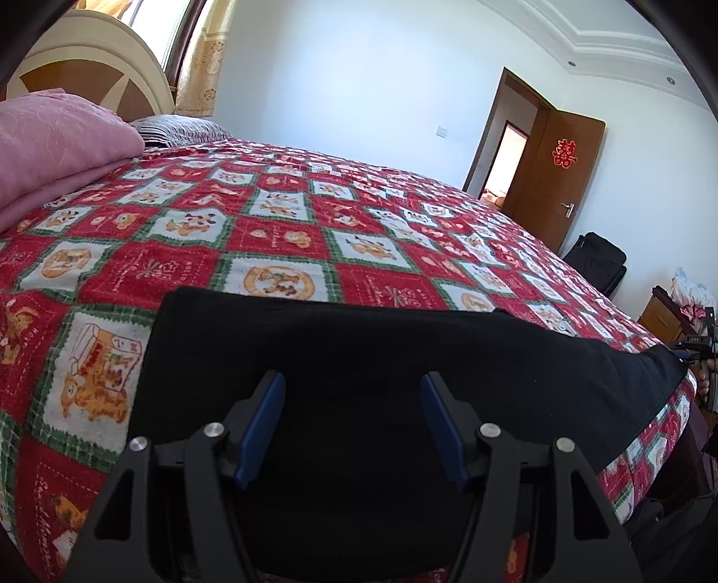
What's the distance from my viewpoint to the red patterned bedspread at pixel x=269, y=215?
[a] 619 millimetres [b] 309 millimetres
[b]
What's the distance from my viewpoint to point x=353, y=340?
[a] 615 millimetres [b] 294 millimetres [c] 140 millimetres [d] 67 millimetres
[c]
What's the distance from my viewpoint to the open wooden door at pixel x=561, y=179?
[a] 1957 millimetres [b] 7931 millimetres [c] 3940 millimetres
[a]
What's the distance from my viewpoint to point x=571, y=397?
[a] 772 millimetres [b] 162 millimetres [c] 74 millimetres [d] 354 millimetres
[b]
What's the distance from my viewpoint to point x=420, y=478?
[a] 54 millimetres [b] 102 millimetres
[b]
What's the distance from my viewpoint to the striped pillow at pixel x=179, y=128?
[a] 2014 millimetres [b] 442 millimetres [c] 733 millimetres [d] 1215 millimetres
[c]
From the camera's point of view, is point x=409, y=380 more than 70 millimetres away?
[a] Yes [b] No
[a]
